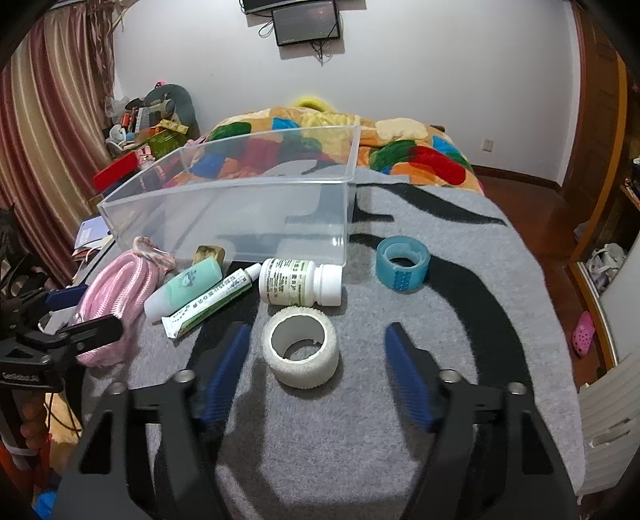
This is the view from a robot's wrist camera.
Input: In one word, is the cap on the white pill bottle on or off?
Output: On
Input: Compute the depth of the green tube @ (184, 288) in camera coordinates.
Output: It's about 0.16 metres away.
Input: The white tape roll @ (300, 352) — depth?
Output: 0.13 metres, roughly.
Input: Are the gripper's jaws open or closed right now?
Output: Open
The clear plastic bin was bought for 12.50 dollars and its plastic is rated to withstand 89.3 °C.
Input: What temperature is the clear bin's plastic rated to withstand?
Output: 89.3 °C
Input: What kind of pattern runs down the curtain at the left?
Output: Vertical stripes
